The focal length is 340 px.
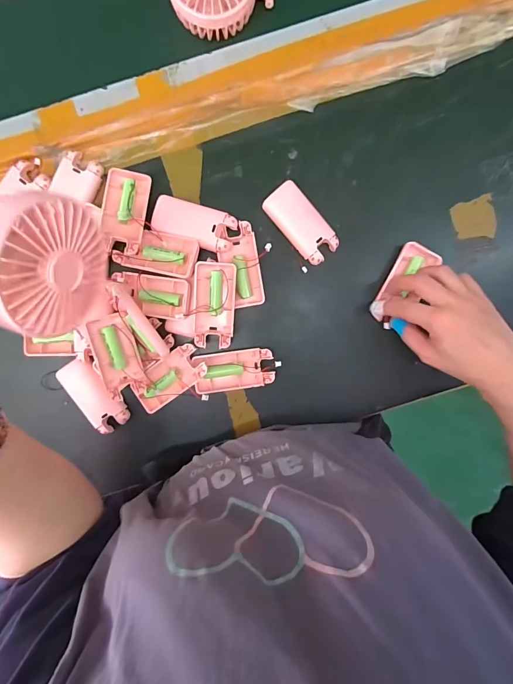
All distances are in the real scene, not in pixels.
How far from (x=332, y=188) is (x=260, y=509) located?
1.133 feet

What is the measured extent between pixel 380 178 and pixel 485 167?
0.399 feet

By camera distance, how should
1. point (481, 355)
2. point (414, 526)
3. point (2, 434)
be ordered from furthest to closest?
1. point (481, 355)
2. point (414, 526)
3. point (2, 434)

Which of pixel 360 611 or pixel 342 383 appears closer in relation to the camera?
pixel 360 611

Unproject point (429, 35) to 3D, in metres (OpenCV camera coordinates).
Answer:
(0.185, -0.328, 0.368)

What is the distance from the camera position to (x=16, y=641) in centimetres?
22.5

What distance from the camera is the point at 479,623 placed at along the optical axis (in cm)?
19.4

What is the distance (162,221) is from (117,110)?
0.409 ft

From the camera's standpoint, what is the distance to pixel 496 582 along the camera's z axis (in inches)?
8.96

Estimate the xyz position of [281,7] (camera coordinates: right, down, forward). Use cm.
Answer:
(2.7, -34.8, 35.9)

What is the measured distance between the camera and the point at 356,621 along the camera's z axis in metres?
0.189

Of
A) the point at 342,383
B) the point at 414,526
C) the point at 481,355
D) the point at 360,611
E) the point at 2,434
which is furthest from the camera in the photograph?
the point at 342,383

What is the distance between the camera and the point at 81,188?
0.381 meters

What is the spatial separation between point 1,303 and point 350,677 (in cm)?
25.9

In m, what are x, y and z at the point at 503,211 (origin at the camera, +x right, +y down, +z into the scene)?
(0.292, -0.155, 0.408)

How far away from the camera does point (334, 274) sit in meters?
0.405

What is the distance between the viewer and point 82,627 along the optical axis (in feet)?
0.731

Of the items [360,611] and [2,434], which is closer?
[360,611]

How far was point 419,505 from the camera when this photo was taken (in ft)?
0.922

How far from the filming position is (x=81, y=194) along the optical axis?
1.252ft

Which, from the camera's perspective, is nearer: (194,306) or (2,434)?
(2,434)

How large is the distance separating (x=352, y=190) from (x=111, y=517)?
0.427 metres

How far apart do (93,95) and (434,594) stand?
523mm
